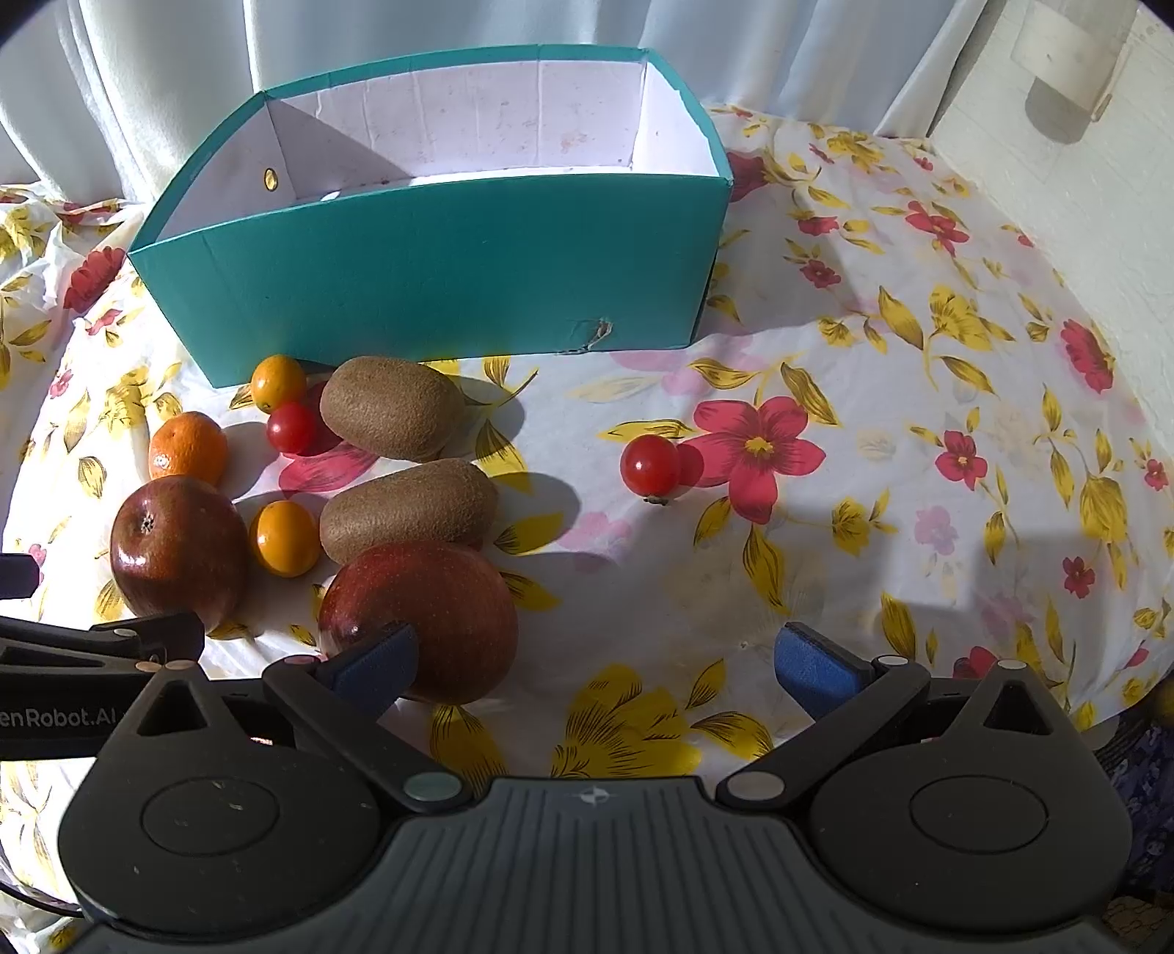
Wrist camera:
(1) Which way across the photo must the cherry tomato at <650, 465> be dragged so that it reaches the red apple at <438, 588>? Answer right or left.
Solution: left
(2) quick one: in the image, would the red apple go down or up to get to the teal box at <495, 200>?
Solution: up
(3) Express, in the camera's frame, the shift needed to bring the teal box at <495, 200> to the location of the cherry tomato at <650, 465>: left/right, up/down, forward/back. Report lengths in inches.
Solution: 2.4 inches to the right; 4.0 inches down; 1.7 inches forward
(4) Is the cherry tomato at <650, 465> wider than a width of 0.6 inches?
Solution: yes
